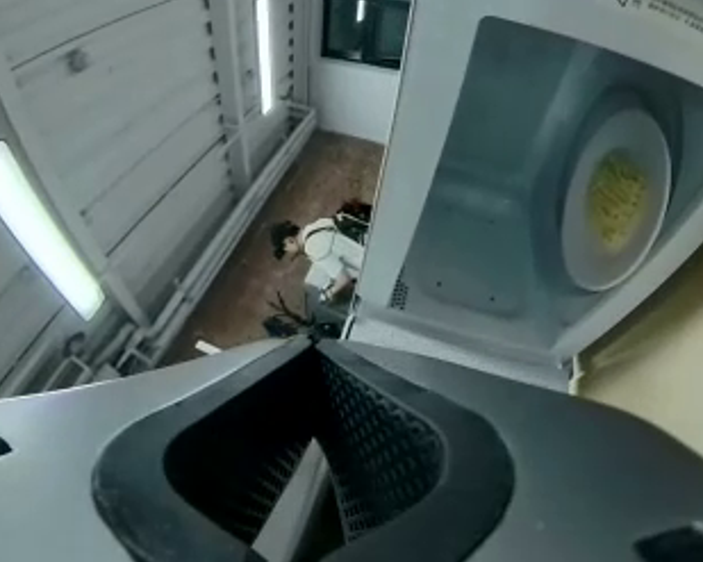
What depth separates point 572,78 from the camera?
1.080 feet

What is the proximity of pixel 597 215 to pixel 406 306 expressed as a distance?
0.19 meters

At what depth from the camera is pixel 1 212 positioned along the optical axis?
3.306ft

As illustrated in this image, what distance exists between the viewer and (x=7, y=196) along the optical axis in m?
1.01

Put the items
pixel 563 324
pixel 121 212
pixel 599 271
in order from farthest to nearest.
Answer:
pixel 121 212, pixel 563 324, pixel 599 271

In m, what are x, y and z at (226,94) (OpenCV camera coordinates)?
(-1.120, -1.611, 2.603)

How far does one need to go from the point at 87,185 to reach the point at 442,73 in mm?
2325

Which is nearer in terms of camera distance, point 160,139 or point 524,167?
point 524,167

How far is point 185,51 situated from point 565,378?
280.4cm

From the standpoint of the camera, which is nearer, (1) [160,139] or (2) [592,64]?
(2) [592,64]

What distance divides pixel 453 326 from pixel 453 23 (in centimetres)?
27.4

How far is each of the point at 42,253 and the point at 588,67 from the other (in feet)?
6.62

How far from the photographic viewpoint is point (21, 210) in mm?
1102

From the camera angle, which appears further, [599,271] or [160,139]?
[160,139]

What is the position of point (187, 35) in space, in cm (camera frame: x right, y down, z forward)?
(-122.1, -174.9, 190.7)

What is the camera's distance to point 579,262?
0.944 ft

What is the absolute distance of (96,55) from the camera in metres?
1.33

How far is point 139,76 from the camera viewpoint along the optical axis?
170.3 centimetres

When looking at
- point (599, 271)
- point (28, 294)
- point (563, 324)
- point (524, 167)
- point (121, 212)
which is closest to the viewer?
point (599, 271)

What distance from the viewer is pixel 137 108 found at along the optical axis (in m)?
1.82

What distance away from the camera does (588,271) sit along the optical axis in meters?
0.27

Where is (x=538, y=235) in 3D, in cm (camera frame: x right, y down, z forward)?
(23.5, -4.6, 41.4)

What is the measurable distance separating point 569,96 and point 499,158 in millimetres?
127
